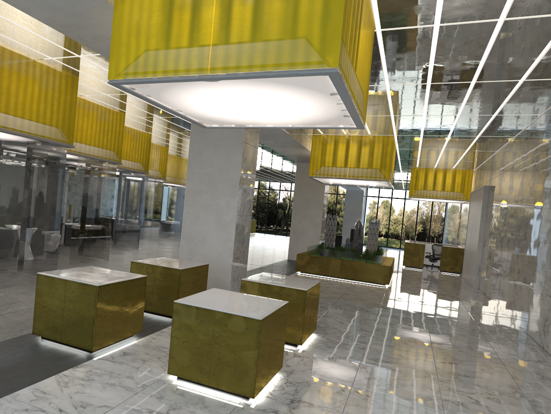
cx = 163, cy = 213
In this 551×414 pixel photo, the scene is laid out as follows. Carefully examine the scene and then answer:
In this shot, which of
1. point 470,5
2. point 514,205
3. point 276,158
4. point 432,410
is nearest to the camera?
point 432,410

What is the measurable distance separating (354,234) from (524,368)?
13471 millimetres

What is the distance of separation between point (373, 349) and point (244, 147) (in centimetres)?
594

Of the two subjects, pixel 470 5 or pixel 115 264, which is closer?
pixel 470 5

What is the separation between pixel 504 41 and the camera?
806 centimetres

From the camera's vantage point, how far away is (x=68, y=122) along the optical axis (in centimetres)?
1302

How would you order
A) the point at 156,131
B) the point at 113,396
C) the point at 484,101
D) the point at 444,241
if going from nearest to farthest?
the point at 113,396, the point at 484,101, the point at 156,131, the point at 444,241

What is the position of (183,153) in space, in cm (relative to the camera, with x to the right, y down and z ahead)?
(136, -407, 3116)

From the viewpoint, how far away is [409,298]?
15895 mm

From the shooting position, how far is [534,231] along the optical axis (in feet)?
40.1

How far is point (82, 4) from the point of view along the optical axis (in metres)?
6.86

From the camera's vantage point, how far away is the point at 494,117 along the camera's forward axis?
13.5 meters

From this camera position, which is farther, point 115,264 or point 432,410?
point 115,264

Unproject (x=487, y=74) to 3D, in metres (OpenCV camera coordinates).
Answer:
(6.93, -2.99, 9.83)

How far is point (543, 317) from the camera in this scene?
10.7 meters

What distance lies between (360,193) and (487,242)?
26038mm

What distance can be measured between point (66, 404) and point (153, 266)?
4838 millimetres

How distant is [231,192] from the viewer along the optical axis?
12564mm

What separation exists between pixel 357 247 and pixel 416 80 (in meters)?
11.0

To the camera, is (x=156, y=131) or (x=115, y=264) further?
(x=156, y=131)

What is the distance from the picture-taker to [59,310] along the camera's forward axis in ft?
24.7

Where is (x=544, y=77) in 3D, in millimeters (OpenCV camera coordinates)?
(8089, -2881, 9739)

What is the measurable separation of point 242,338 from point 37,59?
9058mm
